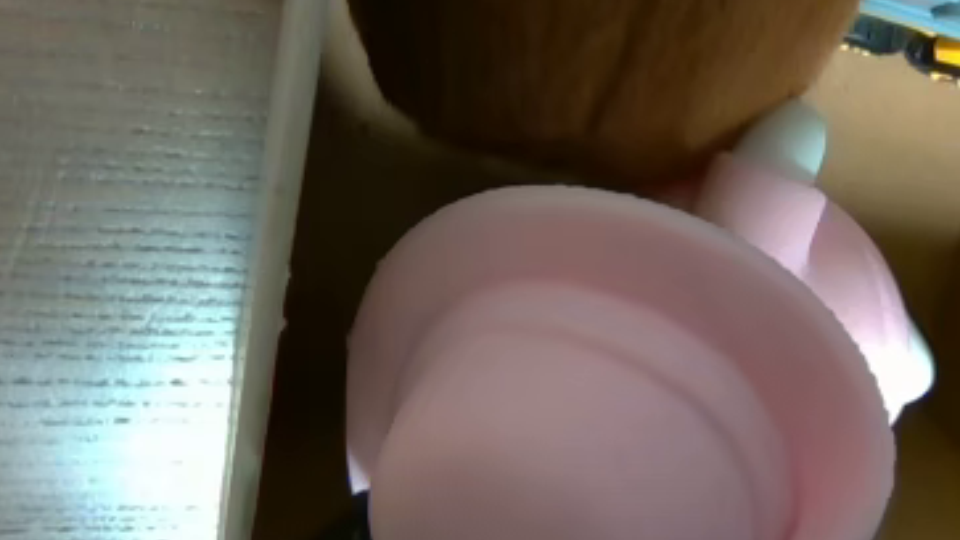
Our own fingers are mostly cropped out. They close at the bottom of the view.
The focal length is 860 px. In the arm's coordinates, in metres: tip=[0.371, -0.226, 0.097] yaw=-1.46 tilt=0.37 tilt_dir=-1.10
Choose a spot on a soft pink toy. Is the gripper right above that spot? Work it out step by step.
Soft pink toy: at (620, 432)
Spot straight below the gripper: (558, 537)
Error right in the picture ≈ 0.001 m
Error up in the picture ≈ 0.021 m
Picture right, in the arm's axes = (cos(yaw), sin(yaw)) = (cos(-1.46), sin(-1.46)) = (0.111, -0.994)
Picture up, in the arm's axes = (-sin(yaw), cos(yaw)) = (0.994, 0.111)
Move = error right * picture right + error up * picture up = 0.001 * (0.111, -0.994) + 0.021 * (0.994, 0.111) = (0.021, 0.001) m
Target = tip + move = (0.371, -0.226) + (0.021, 0.001) = (0.392, -0.225) m
Length of the move = sqrt(0.021^2 + 0.001^2) = 0.021 m
Lined up (within 0.02 m)? 0.021 >= 0.02, so no
